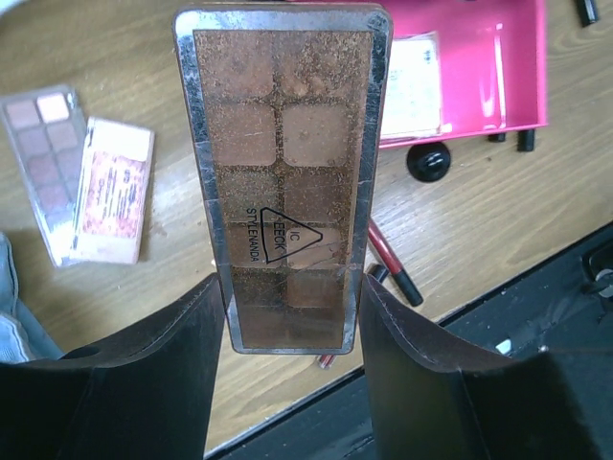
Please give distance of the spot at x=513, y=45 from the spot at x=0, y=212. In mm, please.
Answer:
397 millimetres
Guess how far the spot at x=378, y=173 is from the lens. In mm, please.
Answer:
338 millimetres
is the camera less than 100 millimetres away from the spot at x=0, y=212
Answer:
nope
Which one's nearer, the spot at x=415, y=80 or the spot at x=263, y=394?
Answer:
the spot at x=415, y=80
